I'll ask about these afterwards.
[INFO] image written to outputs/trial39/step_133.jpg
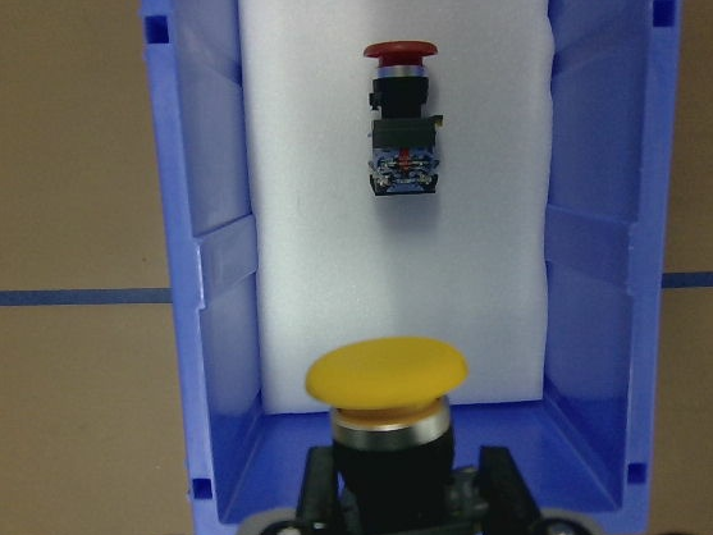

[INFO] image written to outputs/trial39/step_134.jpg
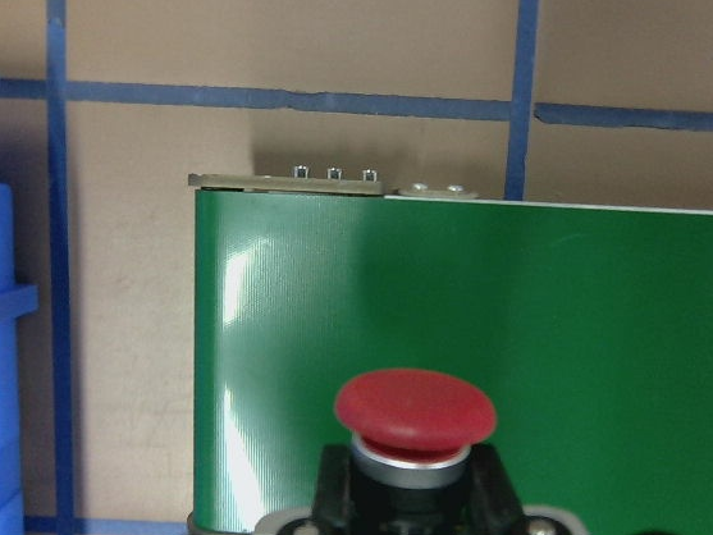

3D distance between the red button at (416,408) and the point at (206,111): 8.7 inches
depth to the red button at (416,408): 5.9 inches
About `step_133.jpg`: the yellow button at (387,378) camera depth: 5.4 inches
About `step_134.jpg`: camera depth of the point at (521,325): 9.8 inches
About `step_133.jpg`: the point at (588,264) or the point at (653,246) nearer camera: The point at (653,246)
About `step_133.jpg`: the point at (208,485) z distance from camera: 11.2 inches
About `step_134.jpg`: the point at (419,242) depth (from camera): 9.7 inches
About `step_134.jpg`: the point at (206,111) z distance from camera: 12.2 inches
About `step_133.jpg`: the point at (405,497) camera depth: 5.3 inches
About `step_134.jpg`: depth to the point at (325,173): 12.3 inches
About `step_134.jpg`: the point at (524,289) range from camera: 9.7 inches
